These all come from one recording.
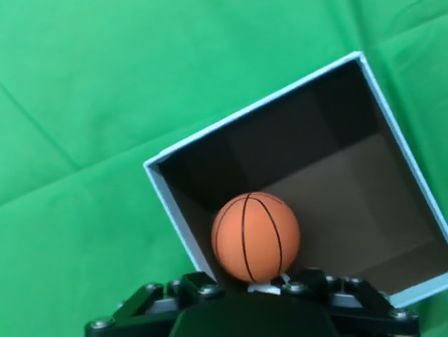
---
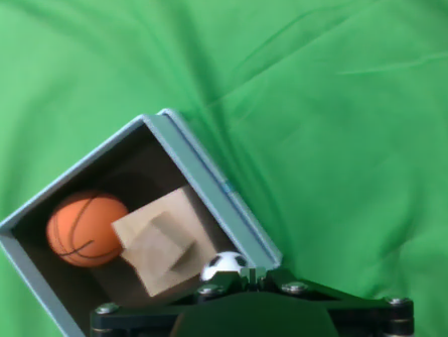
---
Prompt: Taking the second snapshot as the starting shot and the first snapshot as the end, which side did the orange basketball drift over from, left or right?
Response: Left

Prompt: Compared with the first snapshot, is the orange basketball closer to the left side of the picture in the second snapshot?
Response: Yes

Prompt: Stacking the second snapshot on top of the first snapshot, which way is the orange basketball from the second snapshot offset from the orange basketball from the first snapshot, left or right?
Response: Left

